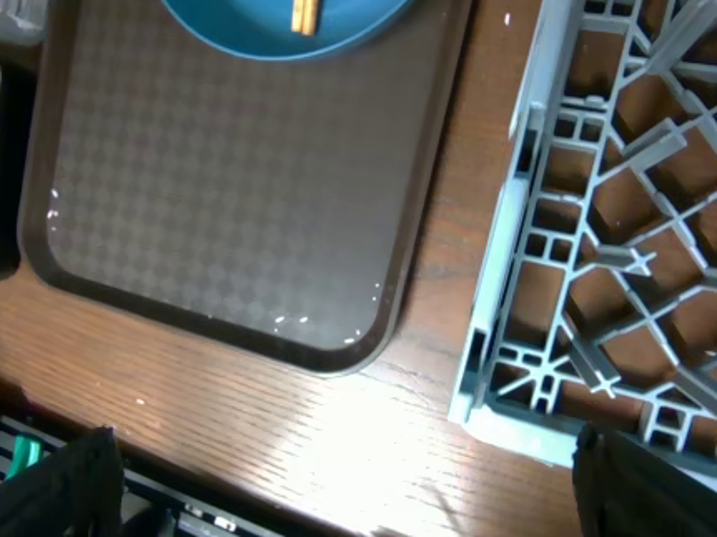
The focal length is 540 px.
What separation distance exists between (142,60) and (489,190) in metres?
0.262

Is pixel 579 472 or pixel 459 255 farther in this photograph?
pixel 459 255

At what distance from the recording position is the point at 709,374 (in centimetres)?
29.2

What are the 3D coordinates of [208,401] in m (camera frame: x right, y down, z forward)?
(-0.108, 0.096, 0.383)

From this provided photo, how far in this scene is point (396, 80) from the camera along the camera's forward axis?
0.336m

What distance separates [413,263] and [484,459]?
0.129 metres

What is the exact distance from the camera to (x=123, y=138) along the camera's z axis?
38.9 centimetres

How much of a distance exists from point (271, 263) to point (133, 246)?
111mm

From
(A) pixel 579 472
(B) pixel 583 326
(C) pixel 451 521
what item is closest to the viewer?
(A) pixel 579 472

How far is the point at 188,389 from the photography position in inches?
15.25

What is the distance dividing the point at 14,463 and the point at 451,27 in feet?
1.445

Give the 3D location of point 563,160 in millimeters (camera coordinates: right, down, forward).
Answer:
(115, -61, 309)

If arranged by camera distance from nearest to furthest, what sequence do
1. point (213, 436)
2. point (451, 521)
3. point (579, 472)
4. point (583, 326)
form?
point (579, 472) < point (583, 326) < point (451, 521) < point (213, 436)

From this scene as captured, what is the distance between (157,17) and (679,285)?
0.377m

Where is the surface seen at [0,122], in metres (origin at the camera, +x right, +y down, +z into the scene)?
(-0.261, -0.107, 0.381)

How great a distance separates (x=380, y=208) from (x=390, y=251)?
1.10 inches

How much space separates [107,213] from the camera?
39.6 centimetres

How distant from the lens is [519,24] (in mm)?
318

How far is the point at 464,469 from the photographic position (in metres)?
0.338

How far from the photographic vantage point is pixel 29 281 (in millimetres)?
422

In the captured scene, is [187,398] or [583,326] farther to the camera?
[187,398]

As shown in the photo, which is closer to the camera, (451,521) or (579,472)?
(579,472)

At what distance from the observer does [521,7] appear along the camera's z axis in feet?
1.043
